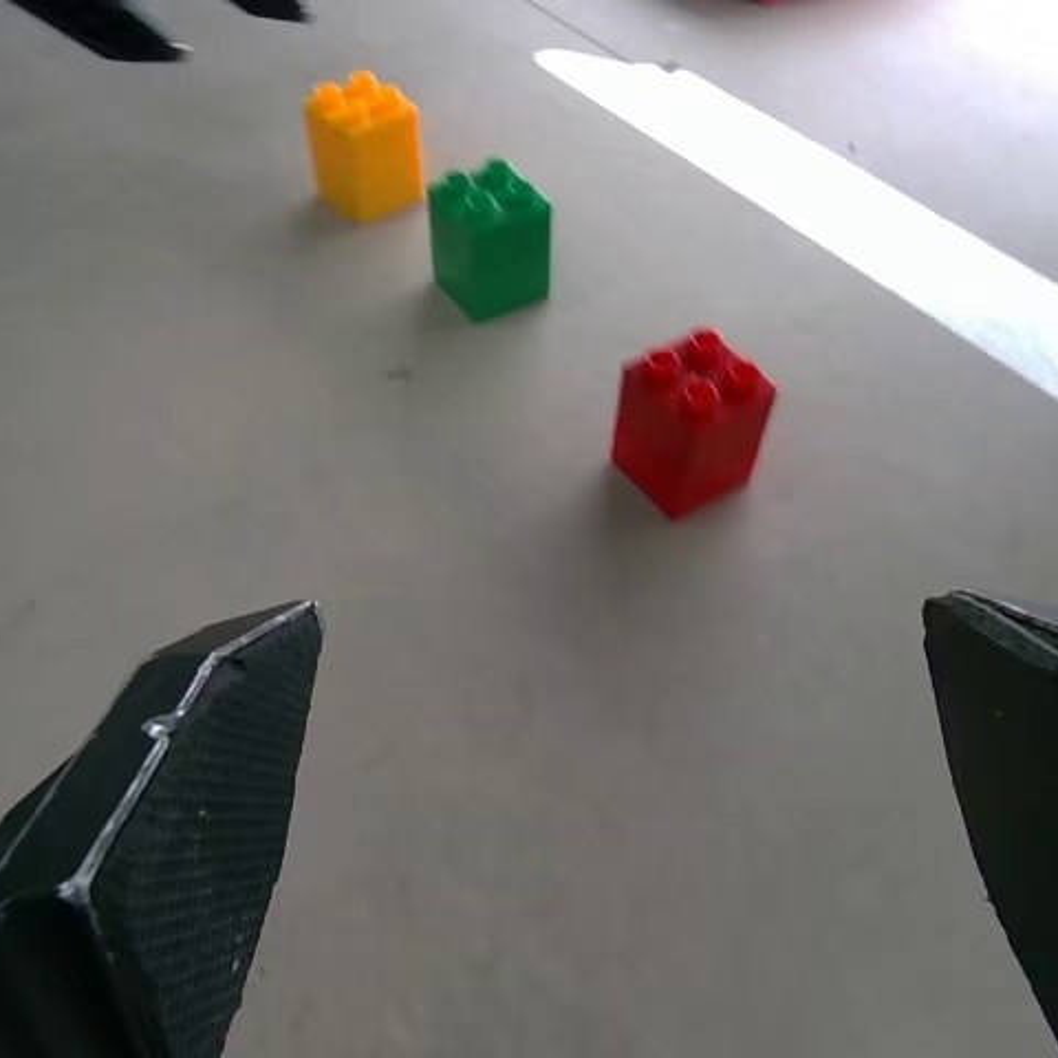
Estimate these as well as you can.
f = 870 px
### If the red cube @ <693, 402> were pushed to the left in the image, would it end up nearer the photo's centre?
Yes

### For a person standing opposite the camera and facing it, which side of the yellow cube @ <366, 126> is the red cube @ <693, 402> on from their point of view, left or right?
Left

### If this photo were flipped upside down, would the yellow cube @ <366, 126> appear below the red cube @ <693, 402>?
Yes

